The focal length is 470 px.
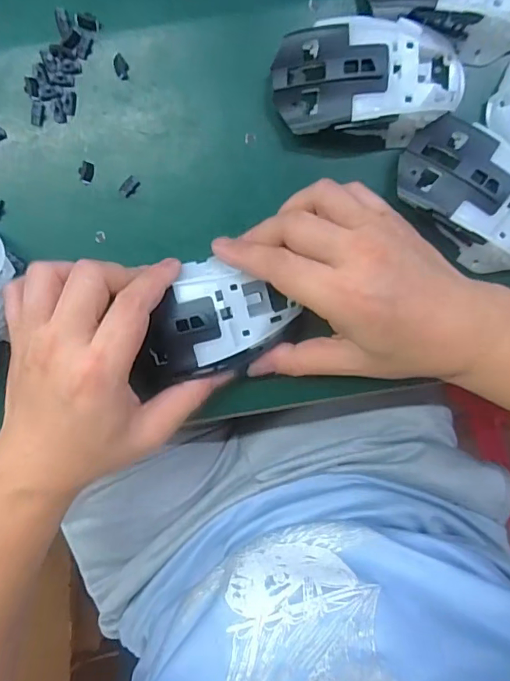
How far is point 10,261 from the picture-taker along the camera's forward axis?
0.966 feet

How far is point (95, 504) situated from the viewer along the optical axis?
1.310ft

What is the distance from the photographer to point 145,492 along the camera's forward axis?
1.331 feet

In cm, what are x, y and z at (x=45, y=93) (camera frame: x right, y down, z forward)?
(-12.8, -15.0, 28.3)

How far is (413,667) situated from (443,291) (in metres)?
0.21

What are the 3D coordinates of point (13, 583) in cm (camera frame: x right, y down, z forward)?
(-13.5, 13.6, 26.1)

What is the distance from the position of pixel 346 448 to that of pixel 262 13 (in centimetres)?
32.6

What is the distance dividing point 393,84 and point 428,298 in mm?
124

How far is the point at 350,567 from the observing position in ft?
1.01

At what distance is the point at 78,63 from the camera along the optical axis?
0.28 m

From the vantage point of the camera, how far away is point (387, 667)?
25.8 centimetres

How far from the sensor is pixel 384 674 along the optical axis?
0.26 m

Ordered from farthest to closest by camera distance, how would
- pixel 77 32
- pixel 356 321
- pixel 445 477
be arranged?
pixel 445 477, pixel 77 32, pixel 356 321

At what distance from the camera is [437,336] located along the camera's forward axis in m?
0.26

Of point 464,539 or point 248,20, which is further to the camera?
point 464,539

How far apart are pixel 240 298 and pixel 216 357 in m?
0.04

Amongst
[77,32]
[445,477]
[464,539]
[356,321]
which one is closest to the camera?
[356,321]

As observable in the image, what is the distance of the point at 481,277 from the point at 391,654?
0.24 meters

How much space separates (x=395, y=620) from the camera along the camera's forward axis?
276mm

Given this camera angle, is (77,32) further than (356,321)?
Yes

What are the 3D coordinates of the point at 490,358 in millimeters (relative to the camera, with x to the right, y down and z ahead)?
(134, 10, 266)

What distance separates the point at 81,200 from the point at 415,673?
0.34 meters

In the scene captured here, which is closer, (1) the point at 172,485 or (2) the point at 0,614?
(2) the point at 0,614
